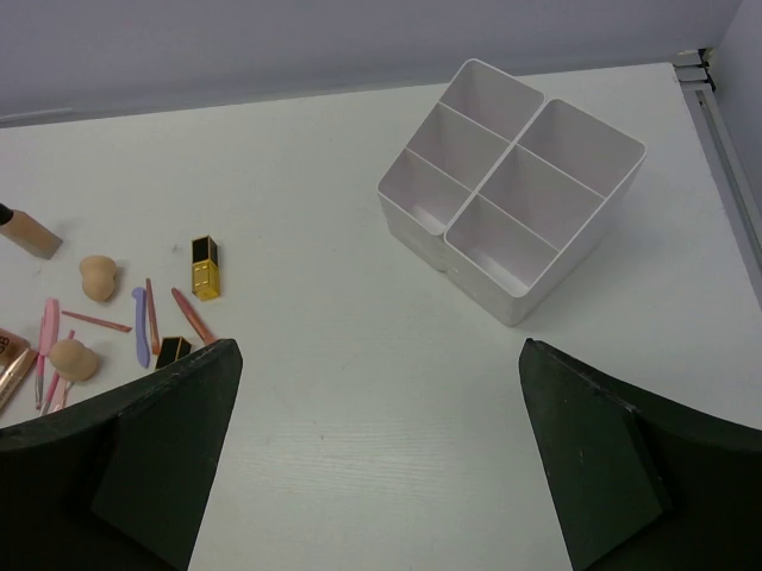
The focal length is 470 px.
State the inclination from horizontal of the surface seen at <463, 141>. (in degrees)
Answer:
90
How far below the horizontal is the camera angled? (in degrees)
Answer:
60
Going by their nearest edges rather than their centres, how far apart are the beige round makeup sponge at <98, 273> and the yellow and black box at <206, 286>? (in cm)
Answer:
10
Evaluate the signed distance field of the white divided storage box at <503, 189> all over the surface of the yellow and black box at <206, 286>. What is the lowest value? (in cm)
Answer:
20
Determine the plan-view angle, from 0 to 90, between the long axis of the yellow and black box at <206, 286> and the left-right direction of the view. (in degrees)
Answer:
78
